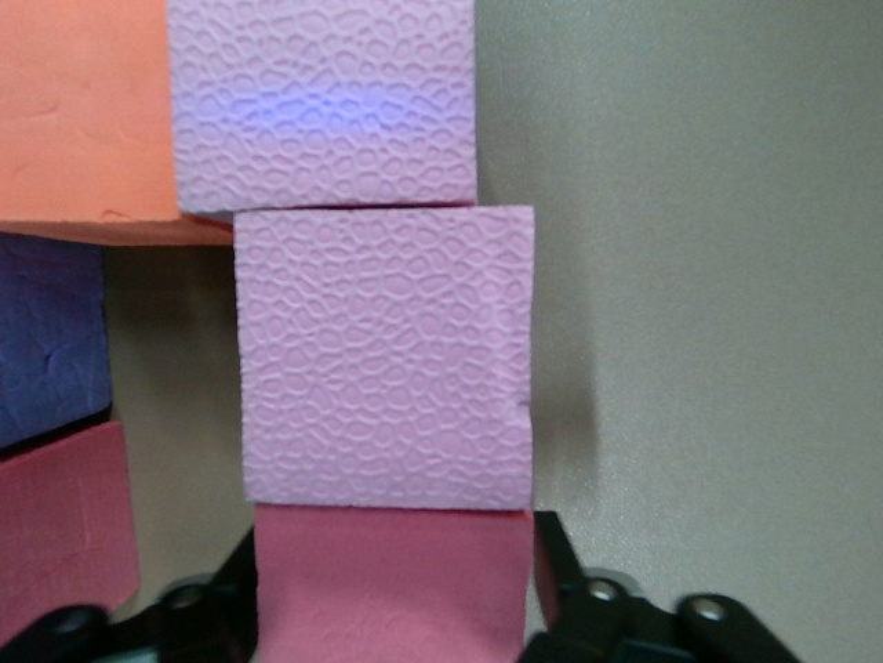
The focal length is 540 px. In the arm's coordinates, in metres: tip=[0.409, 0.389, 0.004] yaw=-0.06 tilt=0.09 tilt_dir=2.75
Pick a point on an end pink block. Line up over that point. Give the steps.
End pink block: at (369, 586)
Spot straight below the gripper: (409, 528)
Gap right in the image ~ -0.002 m
Gap up in the image ~ 0.010 m, ignoring height (the point only appears below the landing spot because of the viewpoint)
Image right, in the arm's axes = (cos(yaw), sin(yaw)) = (cos(-0.06), sin(-0.06)) = (0.998, -0.060)
Image up, in the arm's axes = (-sin(yaw), cos(yaw)) = (0.060, 0.998)
Move = gap right * image right + gap up * image up = -0.002 * (0.998, -0.060) + 0.010 * (0.060, 0.998) = (-0.001, 0.010) m
New position = tip + move = (0.409, 0.389) + (-0.001, 0.010) = (0.408, 0.399) m
Distance to move = sqrt((-0.001)**2 + 0.010**2) = 0.010 m
Lined up before moving (within 0.02 m)? 0.010 < 0.02, so yes
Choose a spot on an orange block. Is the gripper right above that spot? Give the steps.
Orange block: at (87, 152)
Spot straight below the gripper: (409, 528)
Gap right in the image ~ -0.062 m
Gap up in the image ~ 0.104 m
Image right, in the arm's axes = (cos(yaw), sin(yaw)) = (cos(-0.06), sin(-0.06)) = (0.998, -0.060)
Image up, in the arm's axes = (-sin(yaw), cos(yaw)) = (0.060, 0.998)
Move = gap right * image right + gap up * image up = -0.062 * (0.998, -0.060) + 0.104 * (0.060, 0.998) = (-0.056, 0.108) m
New position = tip + move = (0.409, 0.389) + (-0.056, 0.108) = (0.353, 0.497) m
Distance to move = sqrt((-0.056)**2 + 0.108**2) = 0.122 m
Lined up (within 0.02 m)? 0.122 >= 0.02, so no
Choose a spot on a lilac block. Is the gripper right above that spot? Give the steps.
Lilac block: at (384, 318)
Spot straight below the gripper: (409, 528)
Gap right in the image ~ 0.004 m
Gap up in the image ~ 0.068 m
Image right, in the arm's axes = (cos(yaw), sin(yaw)) = (cos(-0.06), sin(-0.06)) = (0.998, -0.060)
Image up, in the arm's axes = (-sin(yaw), cos(yaw)) = (0.060, 0.998)
Move = gap right * image right + gap up * image up = 0.004 * (0.998, -0.060) + 0.068 * (0.060, 0.998) = (0.008, 0.068) m
New position = tip + move = (0.409, 0.389) + (0.008, 0.068) = (0.417, 0.457) m
Distance to move = sqrt(0.008**2 + 0.068**2) = 0.068 m
Lined up (within 0.02 m)? 0.068 >= 0.02, so no
